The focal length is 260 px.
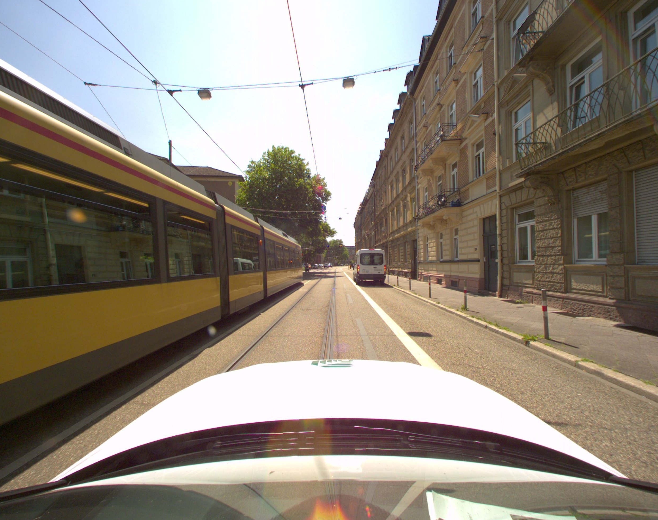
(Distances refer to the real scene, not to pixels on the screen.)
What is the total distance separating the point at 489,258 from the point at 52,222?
44.5 feet

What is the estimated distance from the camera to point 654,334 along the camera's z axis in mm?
4913

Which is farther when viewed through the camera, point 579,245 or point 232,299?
point 579,245

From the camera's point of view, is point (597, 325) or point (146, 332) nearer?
point (146, 332)

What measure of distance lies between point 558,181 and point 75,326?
1082cm

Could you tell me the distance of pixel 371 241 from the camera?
47880 millimetres

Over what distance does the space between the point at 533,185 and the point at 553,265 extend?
7.97ft

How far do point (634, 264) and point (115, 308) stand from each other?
970cm

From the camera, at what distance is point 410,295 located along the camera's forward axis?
12.2 m

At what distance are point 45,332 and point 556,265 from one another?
35.1 ft

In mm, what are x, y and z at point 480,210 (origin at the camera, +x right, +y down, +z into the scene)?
(6752, -2170, 11423)

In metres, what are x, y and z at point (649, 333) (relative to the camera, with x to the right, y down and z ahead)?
(6.25, 1.42, 5.00)

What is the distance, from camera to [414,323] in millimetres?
6502

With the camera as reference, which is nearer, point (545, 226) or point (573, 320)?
point (573, 320)

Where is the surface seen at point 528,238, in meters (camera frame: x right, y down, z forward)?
(7.00, -0.74, 9.03)

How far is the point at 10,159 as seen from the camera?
2.16 m

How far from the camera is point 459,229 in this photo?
13.4m

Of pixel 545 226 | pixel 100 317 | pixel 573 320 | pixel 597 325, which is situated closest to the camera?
pixel 100 317

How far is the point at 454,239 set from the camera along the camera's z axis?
14601mm

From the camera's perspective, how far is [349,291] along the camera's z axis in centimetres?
1425

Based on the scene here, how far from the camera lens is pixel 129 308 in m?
3.28

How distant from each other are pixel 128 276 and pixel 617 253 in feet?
31.8

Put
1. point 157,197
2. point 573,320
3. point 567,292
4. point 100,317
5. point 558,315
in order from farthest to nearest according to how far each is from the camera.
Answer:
point 567,292
point 558,315
point 573,320
point 157,197
point 100,317
